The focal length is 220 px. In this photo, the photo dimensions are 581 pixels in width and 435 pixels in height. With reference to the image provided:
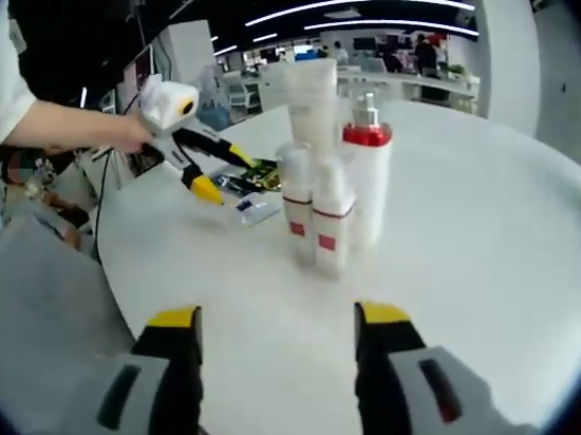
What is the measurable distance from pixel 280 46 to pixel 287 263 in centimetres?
577.2

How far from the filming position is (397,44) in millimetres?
3029

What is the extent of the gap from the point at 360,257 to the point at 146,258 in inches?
10.87

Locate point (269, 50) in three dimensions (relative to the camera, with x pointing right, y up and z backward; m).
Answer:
(-0.444, 4.077, -4.265)

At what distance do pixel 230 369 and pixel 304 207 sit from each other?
0.484 feet

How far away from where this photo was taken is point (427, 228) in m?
0.235

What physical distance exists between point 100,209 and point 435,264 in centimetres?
66.5

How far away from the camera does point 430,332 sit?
0.142 metres

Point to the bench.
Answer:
(491,272)

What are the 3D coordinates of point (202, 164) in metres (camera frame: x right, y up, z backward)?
(-0.208, 0.126, -0.485)

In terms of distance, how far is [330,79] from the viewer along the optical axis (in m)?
0.152

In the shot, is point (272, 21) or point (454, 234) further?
point (272, 21)

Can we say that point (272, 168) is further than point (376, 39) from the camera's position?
No

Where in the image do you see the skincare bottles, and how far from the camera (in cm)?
[328, 204], 15.4 cm

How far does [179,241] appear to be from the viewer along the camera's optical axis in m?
0.280

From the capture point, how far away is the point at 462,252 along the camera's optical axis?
19.5cm

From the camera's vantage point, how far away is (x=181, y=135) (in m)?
0.288

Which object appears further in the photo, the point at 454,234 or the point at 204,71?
the point at 204,71

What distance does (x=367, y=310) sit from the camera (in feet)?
0.295
